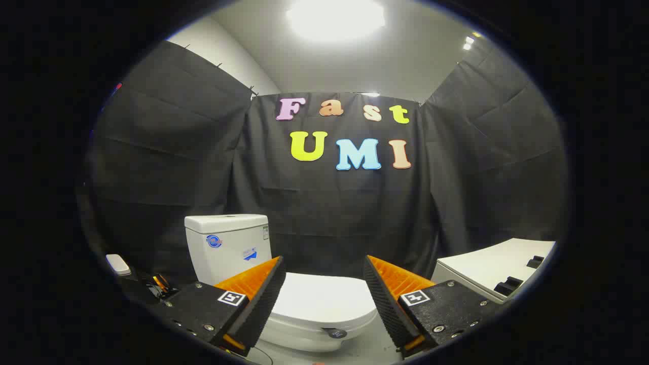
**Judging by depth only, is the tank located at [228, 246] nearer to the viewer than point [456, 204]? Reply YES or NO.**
YES.

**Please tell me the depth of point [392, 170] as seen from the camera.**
About 119 centimetres from the camera.

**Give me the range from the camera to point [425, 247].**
Estimated at 95 centimetres.

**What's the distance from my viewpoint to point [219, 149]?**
107 centimetres or so.

